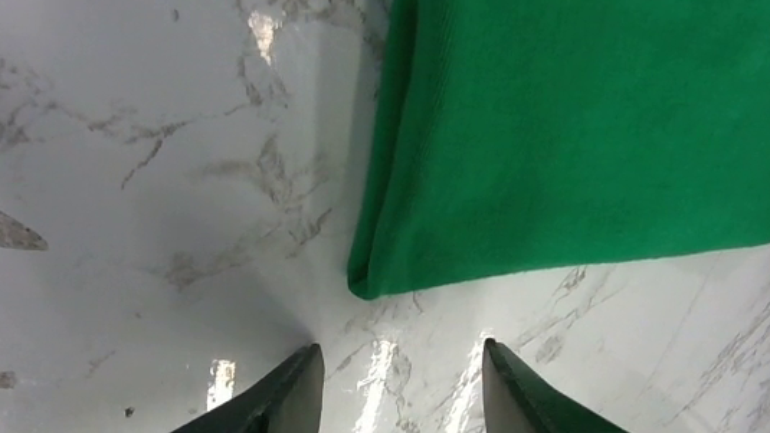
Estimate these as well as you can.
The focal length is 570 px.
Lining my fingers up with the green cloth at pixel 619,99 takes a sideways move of 5.4 cm to the right.
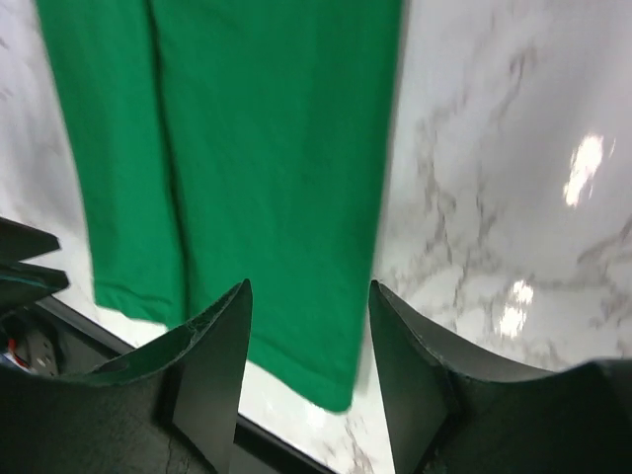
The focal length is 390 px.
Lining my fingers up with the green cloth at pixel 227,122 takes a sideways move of 4.0 cm to the left.
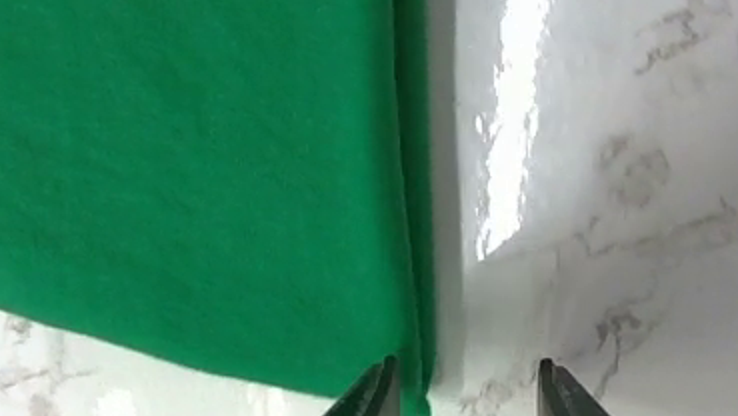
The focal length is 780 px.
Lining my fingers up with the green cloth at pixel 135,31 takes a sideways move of 6.4 cm to the left.
